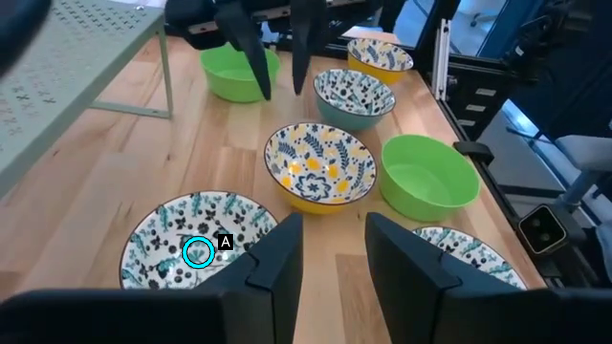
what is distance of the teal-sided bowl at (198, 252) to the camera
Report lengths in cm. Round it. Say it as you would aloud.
twenty-eight centimetres
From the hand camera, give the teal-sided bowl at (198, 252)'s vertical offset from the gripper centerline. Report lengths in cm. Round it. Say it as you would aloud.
ten centimetres down
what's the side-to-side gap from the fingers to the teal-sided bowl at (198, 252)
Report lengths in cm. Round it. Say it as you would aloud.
eleven centimetres left
